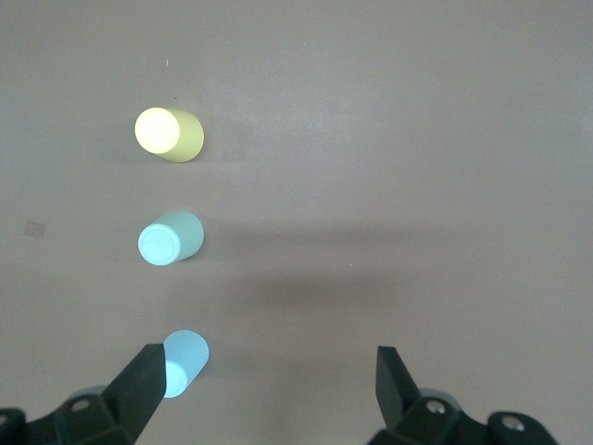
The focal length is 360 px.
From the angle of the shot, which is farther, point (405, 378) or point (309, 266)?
point (309, 266)

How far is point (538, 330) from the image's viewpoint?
0.57 meters

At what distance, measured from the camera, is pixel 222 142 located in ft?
1.74

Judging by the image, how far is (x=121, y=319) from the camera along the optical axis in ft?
1.88

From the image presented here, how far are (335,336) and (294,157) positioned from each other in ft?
0.96

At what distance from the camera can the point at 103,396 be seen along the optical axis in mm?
112

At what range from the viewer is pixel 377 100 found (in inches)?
20.43

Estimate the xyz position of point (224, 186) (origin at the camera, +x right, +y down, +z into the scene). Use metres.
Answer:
(-0.111, -0.056, 0.540)

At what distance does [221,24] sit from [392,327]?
20.55 inches

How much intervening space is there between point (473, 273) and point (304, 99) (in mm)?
371

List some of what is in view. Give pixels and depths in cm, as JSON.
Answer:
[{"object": "yellow cup", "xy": [169, 134], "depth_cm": 44.6}]

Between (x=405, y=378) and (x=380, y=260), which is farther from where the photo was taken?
(x=380, y=260)

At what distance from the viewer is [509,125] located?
0.52 meters

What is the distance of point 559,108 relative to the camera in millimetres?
519

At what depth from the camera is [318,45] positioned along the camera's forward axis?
0.51m

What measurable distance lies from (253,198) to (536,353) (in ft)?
1.71

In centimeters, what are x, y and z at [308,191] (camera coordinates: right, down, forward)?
(1.4, -4.9, 54.0)

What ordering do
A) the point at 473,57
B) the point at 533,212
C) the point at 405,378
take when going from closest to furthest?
the point at 405,378 < the point at 473,57 < the point at 533,212
